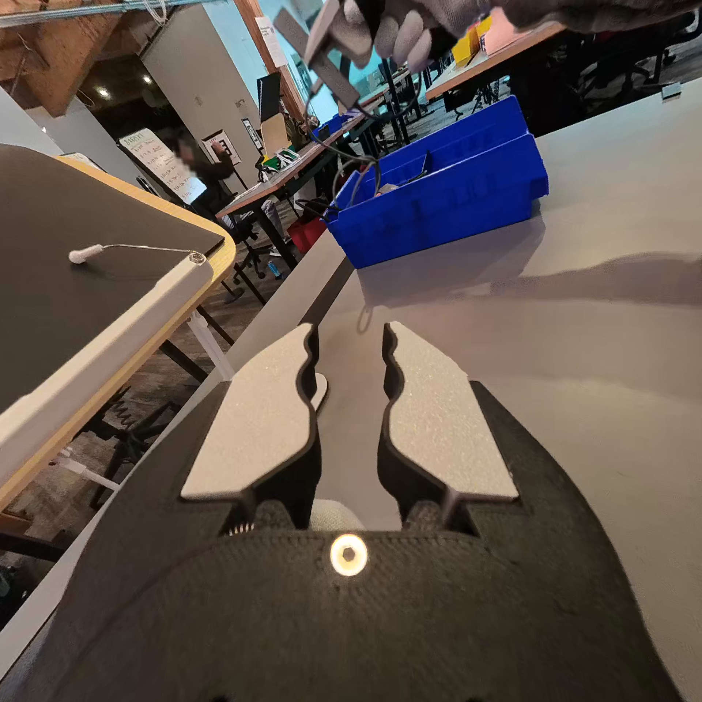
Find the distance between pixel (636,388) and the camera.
0.199 m
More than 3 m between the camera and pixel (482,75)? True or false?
False
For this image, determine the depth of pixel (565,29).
1.115 m
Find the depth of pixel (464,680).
0.037 m
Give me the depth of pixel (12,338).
0.195 m
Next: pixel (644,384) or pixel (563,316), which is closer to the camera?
Pixel (644,384)
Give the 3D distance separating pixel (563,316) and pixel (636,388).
0.085 m
